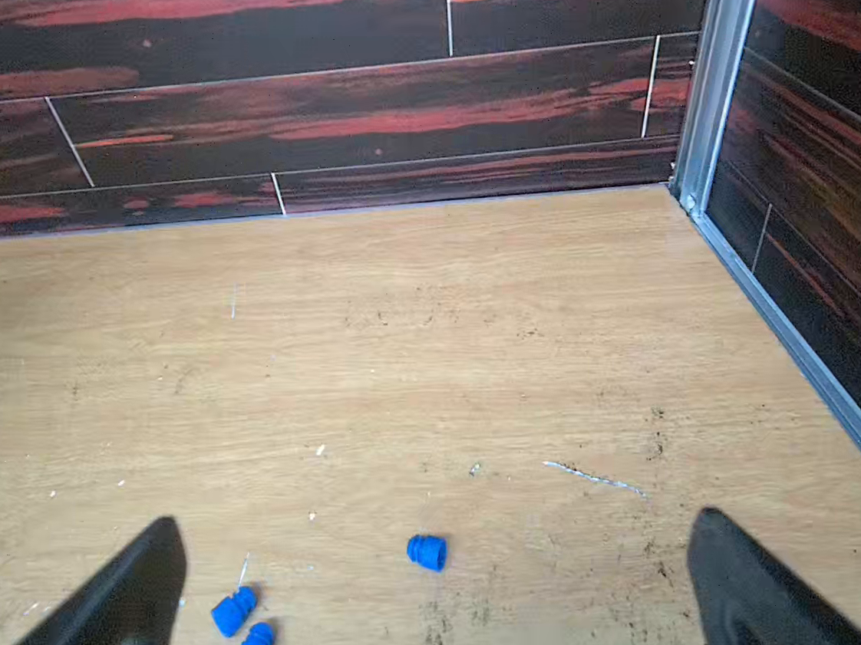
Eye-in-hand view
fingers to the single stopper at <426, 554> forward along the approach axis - 0.127m.
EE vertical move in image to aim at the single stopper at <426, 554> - Down.
